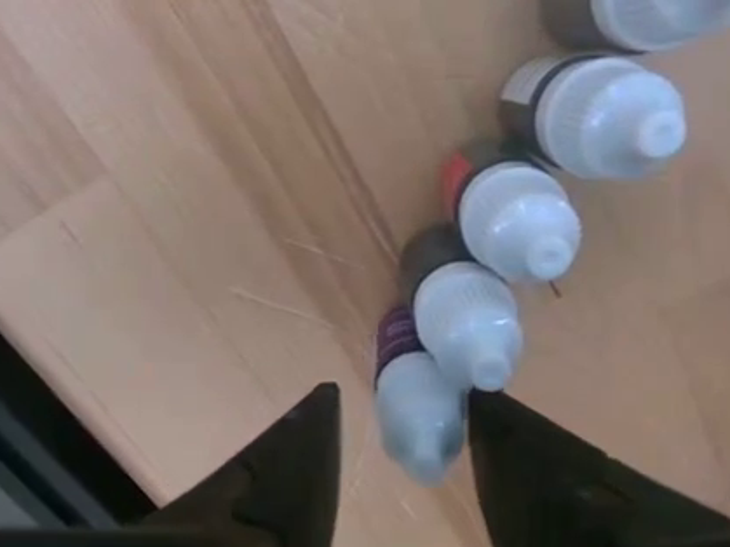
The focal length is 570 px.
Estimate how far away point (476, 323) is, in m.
0.087
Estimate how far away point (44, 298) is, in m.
0.129
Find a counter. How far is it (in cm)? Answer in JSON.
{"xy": [119, 192], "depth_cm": 11.9}
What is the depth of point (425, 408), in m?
0.096
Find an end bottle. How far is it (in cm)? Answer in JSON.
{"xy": [419, 405], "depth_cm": 9.7}
